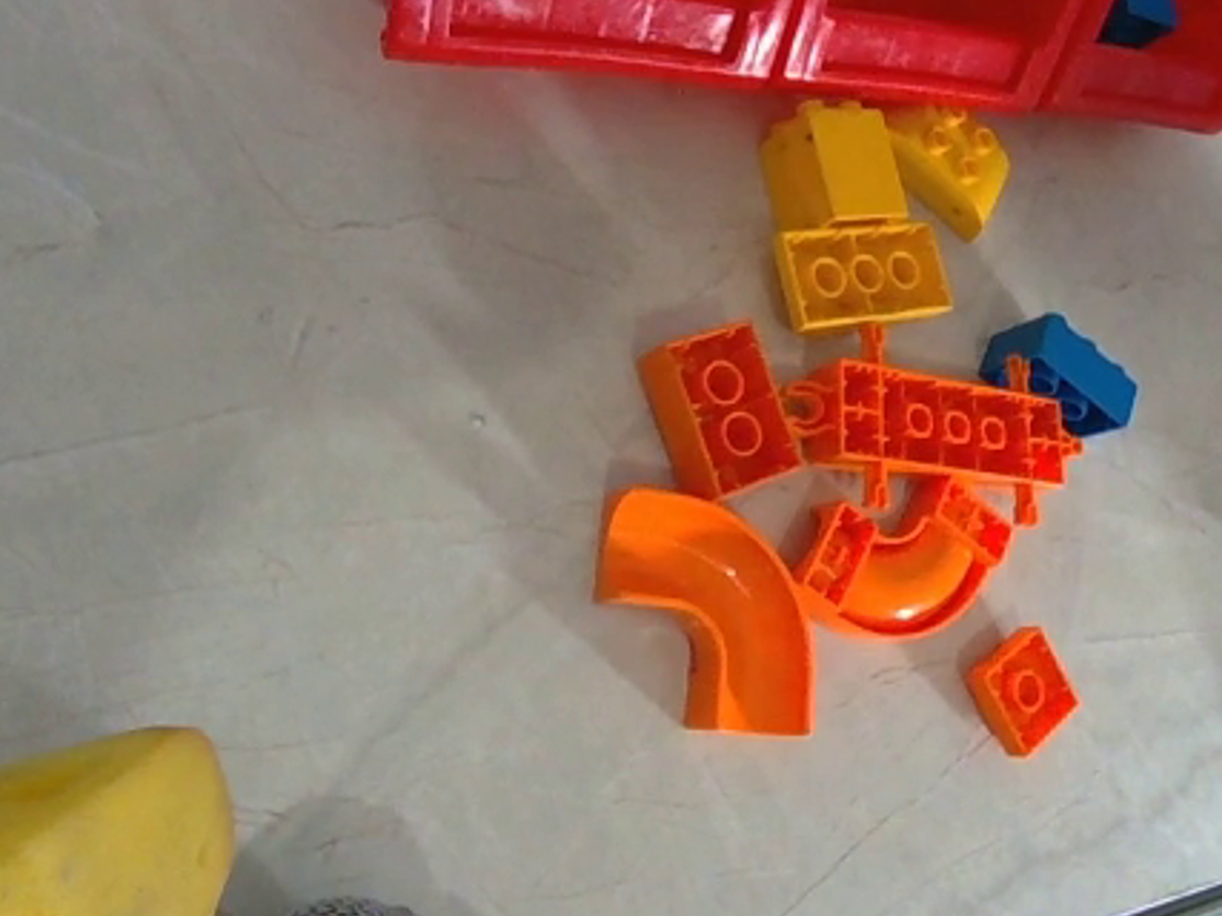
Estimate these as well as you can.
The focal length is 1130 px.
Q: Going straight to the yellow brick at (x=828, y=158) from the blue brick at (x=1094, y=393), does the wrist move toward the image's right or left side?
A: Left.
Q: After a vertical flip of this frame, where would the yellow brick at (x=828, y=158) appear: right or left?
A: Right.
